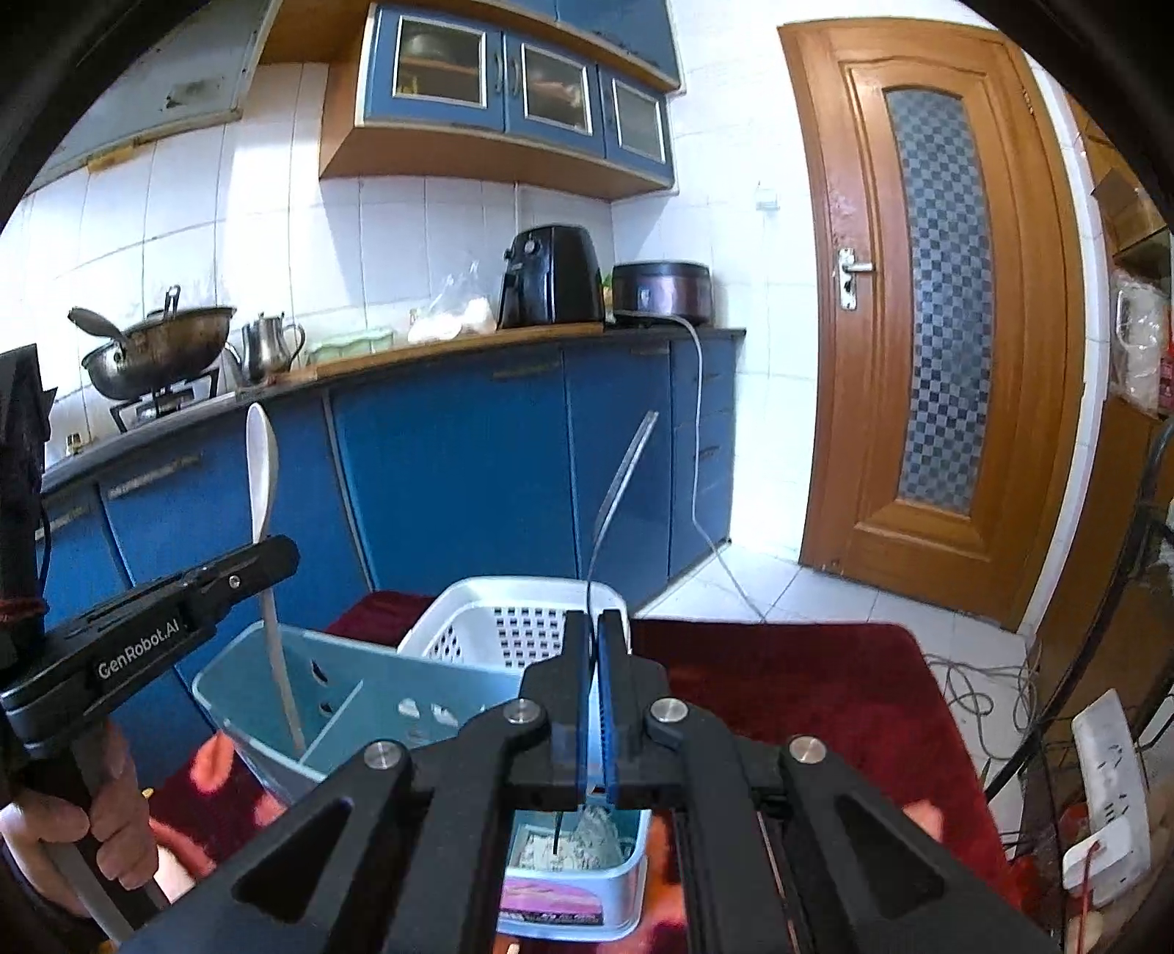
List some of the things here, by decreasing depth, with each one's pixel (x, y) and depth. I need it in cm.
1. dark rice cooker: [648, 292]; 122.3 cm
2. black air fryer: [552, 274]; 99.1 cm
3. clear plastic bag: [462, 304]; 94.8 cm
4. silver metal kettle: [265, 353]; 74.4 cm
5. white plastic basket: [496, 624]; 31.8 cm
6. blue plastic basket: [348, 694]; 18.2 cm

